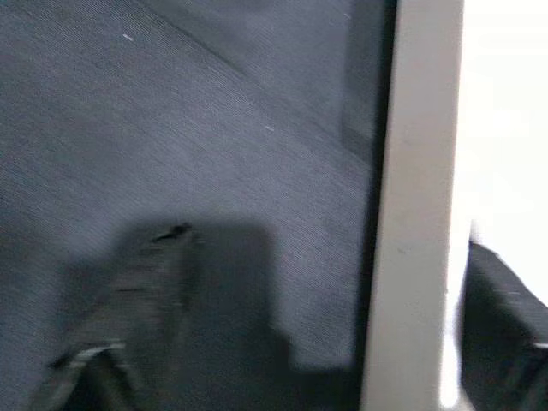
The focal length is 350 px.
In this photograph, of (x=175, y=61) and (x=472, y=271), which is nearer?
(x=472, y=271)

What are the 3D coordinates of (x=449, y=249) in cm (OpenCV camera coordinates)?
(4.0, 1.1, 7.8)

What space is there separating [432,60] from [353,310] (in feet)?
0.264

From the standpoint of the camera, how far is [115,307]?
64mm

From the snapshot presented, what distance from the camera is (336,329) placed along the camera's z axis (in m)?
0.114

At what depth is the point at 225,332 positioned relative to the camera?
0.346 feet

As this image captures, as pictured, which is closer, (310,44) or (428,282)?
(428,282)

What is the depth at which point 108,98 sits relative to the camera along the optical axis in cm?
10.9

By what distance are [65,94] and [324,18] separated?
9.5cm

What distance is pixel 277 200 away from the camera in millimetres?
116

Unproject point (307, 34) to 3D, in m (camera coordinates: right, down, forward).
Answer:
(0.013, -0.063, 0.129)

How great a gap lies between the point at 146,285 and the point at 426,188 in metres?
0.070

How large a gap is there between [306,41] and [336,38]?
0.012 m

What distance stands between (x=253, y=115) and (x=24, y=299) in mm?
88

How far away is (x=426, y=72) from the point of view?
0.099 metres

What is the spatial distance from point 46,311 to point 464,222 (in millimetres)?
113

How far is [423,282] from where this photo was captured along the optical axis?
0.083 metres

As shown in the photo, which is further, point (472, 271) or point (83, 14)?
point (83, 14)

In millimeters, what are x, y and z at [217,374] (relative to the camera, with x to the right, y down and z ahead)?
(-17, 51, 103)

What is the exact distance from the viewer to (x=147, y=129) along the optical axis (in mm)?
111

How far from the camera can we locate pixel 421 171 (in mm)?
91
